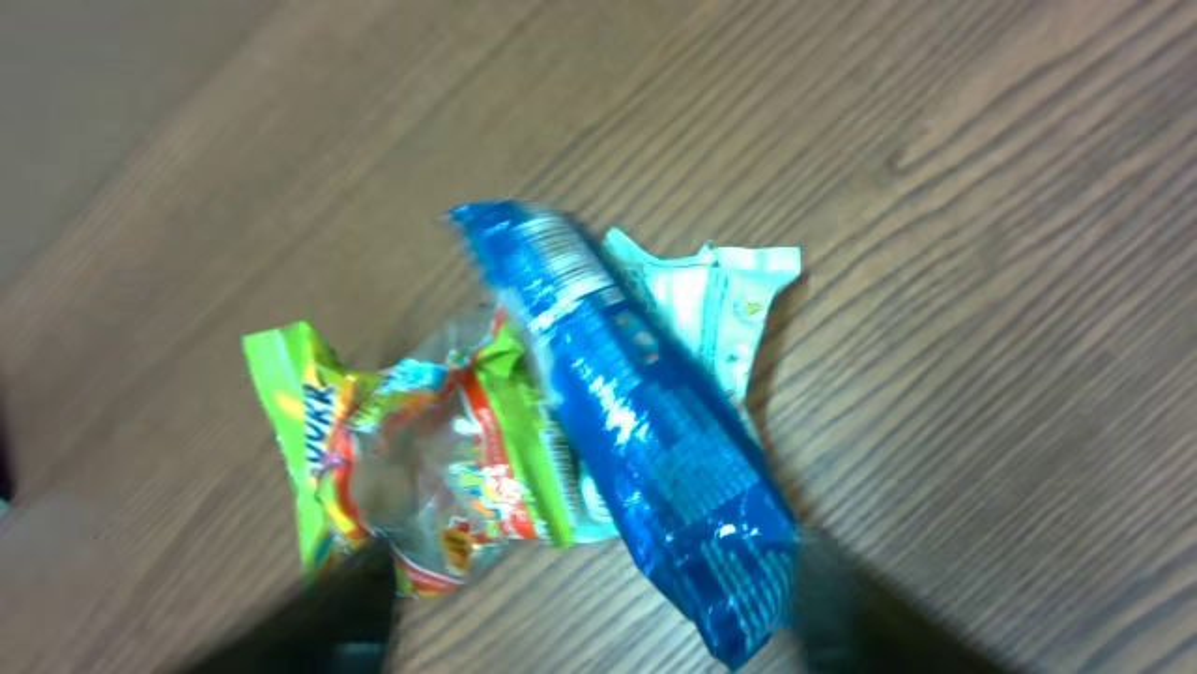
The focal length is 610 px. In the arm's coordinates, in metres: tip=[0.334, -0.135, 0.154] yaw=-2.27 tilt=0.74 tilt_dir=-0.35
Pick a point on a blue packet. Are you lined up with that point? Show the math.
Blue packet: at (655, 429)
Spot straight below the gripper: (686, 526)
Gap right in the picture ≈ -0.010 m
Gap up in the picture ≈ 0.029 m
Picture right, in the arm's axes = (cos(yaw), sin(yaw)) = (cos(-2.27), sin(-2.27)) = (-0.644, -0.765)
Picture up, in the arm's axes = (-sin(yaw), cos(yaw)) = (0.765, -0.644)
Move = gap right · picture right + gap up · picture up = -0.010 · (-0.644, -0.765) + 0.029 · (0.765, -0.644) = (0.029, -0.011) m
Goal = tip + move = (0.334, -0.135) + (0.029, -0.011) = (0.363, -0.146) m
Length of the move = √(0.029² + (-0.011)²) = 0.031 m
Lined up (within 0.02 m)? 0.031 ≥ 0.02, so no
